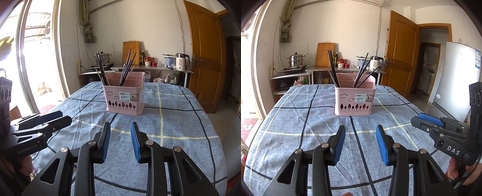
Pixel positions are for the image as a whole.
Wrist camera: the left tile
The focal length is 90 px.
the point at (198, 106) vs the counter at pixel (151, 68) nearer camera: the point at (198, 106)
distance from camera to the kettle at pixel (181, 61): 38 inches
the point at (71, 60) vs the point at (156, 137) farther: the point at (71, 60)
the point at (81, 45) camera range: 56 inches
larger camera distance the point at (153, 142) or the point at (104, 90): the point at (104, 90)
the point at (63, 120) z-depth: 5 inches
